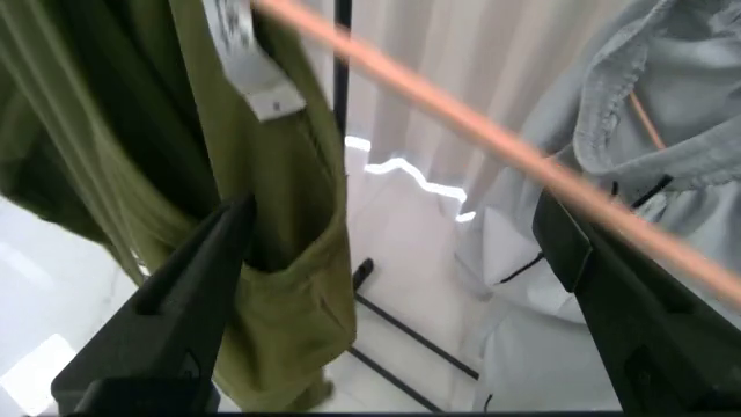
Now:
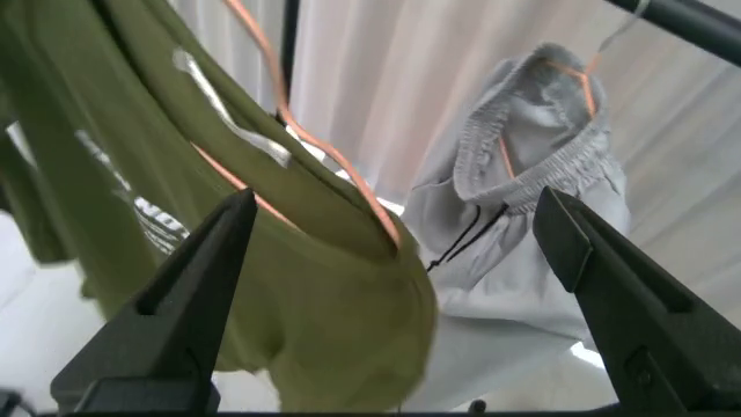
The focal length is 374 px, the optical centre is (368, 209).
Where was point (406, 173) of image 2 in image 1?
[465, 151]
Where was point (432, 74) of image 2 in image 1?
[488, 36]
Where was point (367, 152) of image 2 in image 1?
[418, 134]
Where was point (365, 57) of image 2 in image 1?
[407, 29]
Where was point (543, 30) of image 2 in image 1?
out of view
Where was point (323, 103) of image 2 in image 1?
[364, 88]
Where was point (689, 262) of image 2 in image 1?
out of view
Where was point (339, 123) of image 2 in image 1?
[384, 107]
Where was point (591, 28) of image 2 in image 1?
out of view
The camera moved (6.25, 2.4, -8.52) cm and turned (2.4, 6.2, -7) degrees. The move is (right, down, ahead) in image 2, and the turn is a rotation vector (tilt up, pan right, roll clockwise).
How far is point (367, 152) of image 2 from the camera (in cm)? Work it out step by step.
Match in image 1: (418, 134)
Lens distortion: small
Without the rotation = (418, 134) rotated by (-2.4, -6.2, 7) degrees = (385, 155)
Parallax in x = 385 − 367 = 18 px
Pixels from centre = 385 − 368 = 17 px
Depth = (focal length × move right − pixels from centre × move ahead) / parallax = (374 × 6.25 − 17 × (-8.52)) / 18 = (2337.5 − (-144.84)) / 18 = 2482.34 / 18 = 137.9 cm
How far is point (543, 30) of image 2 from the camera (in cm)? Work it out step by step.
Match in image 1: out of view, so can't triangulate
Depth ≈ 80.6 cm
